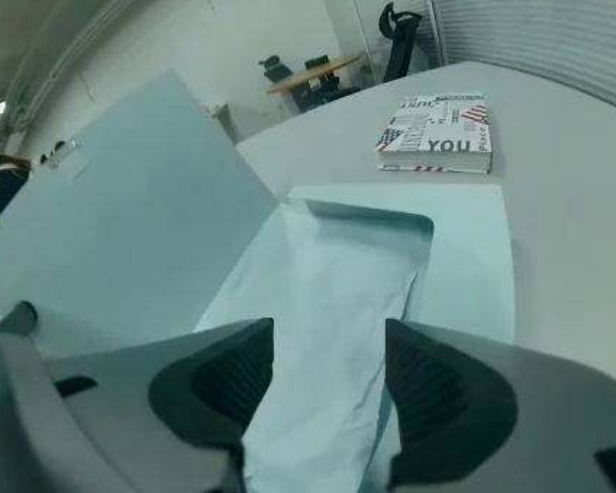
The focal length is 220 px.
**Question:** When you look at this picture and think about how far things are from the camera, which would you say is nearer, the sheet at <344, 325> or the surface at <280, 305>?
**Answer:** The sheet at <344, 325>

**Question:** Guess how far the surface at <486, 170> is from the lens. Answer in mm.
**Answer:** Approximately 226mm

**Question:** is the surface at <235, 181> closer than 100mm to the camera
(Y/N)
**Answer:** N

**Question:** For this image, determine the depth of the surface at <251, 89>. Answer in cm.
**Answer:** Approximately 255.3cm

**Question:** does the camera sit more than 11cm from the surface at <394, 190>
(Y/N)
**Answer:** Y

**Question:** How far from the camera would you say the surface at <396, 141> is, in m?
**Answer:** Approximately 0.298m

